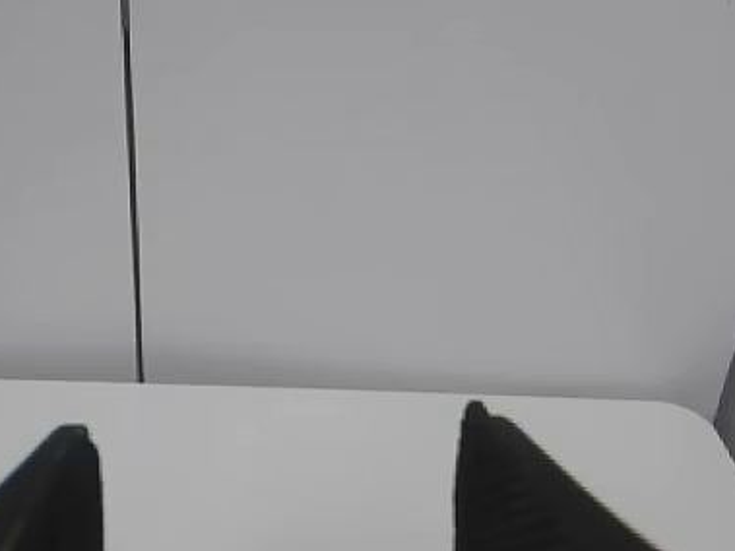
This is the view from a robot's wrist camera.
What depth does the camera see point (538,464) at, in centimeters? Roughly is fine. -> 10 cm.
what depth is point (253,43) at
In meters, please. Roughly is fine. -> 0.56 m.
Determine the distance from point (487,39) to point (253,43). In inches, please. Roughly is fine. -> 5 in.
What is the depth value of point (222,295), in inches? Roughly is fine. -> 25 in.
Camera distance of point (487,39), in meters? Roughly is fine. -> 0.57 m.
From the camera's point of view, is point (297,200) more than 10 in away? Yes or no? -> Yes.
